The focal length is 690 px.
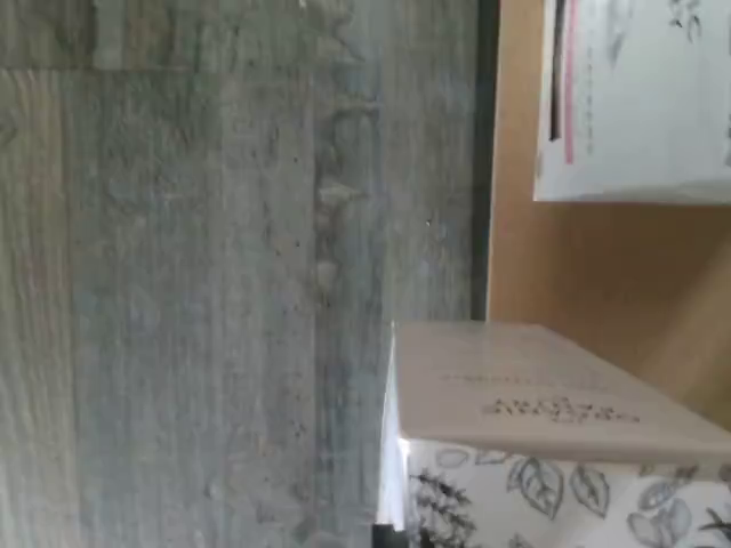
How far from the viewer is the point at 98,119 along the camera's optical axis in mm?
399

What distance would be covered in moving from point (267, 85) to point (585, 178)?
21.2 centimetres

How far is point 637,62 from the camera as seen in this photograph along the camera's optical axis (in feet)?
0.685

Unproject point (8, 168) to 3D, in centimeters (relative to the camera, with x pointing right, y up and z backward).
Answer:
(-21.1, 6.8, -40.0)

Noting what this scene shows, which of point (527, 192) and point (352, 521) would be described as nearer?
point (527, 192)

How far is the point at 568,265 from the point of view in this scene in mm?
346

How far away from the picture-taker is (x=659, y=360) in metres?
0.350

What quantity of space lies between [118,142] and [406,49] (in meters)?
0.175

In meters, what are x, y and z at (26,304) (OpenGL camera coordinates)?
(-0.205, -0.010, -0.408)

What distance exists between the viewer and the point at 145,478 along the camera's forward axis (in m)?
0.422

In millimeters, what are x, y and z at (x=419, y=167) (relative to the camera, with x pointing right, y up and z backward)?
(27, 71, -410)

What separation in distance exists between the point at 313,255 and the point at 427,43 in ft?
0.460

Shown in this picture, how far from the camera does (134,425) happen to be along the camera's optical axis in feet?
1.373

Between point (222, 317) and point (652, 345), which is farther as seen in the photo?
point (222, 317)

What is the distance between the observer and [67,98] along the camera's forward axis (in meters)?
0.397

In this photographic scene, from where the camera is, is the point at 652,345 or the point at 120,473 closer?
the point at 652,345

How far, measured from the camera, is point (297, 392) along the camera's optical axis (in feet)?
1.379

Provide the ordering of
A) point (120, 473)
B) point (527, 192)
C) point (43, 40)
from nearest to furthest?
1. point (527, 192)
2. point (43, 40)
3. point (120, 473)

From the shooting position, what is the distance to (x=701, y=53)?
0.170m

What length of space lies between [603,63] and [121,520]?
1.217 feet

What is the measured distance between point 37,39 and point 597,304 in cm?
34.2

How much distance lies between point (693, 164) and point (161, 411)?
0.337 m

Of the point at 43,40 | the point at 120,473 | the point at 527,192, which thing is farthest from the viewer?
the point at 120,473
